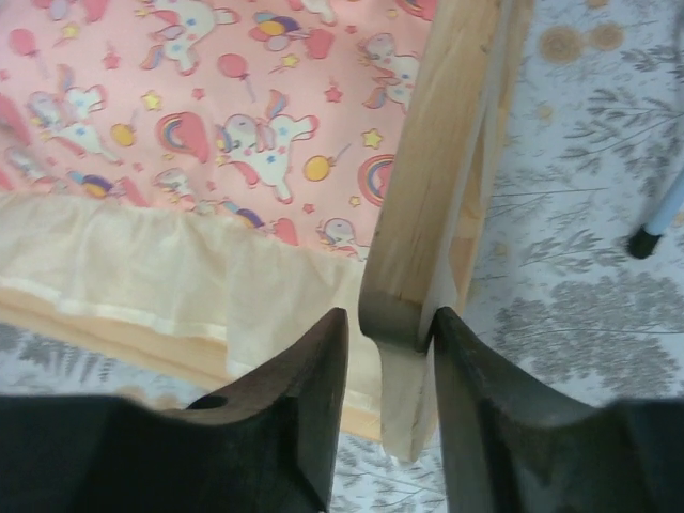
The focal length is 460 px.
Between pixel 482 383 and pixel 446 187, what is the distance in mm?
55

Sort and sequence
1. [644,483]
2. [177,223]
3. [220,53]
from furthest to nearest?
[177,223] > [220,53] > [644,483]

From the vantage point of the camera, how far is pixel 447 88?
12.4 cm

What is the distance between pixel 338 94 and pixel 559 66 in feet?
0.808

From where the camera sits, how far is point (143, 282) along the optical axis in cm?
32.8

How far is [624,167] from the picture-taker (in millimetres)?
370

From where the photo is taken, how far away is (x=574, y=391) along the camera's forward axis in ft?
1.159

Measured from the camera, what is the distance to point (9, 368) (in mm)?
507

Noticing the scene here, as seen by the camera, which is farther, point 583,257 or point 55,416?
point 583,257

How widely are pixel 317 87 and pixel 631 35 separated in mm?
308

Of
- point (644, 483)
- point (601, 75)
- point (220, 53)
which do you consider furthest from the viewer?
point (601, 75)

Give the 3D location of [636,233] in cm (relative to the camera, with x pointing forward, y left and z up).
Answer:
(34.6, -23.5, 1.9)

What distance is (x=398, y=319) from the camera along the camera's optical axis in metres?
0.119

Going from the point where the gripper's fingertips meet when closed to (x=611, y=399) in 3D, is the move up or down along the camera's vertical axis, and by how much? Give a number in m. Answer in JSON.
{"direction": "down", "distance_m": 0.094}

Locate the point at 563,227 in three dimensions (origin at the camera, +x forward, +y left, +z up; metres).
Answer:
(0.377, -0.189, 0.025)

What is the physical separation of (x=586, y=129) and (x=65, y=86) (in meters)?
0.394

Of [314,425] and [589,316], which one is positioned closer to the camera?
[314,425]

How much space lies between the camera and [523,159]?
39.6 centimetres

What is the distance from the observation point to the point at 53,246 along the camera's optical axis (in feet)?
1.203

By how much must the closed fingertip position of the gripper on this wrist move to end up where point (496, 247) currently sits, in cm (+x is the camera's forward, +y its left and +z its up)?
(24.1, -11.9, 2.8)

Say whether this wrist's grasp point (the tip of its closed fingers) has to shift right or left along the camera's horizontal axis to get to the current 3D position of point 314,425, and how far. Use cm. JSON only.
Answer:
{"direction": "left", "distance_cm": 2.0}

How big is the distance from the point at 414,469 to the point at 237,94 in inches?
12.41

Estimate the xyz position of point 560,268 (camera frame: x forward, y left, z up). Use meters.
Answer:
(0.372, -0.184, -0.010)

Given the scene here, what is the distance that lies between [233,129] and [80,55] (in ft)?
0.358

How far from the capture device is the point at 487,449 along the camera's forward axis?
0.210 ft

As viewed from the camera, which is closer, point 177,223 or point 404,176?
point 404,176

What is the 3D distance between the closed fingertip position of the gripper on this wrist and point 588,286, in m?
0.286
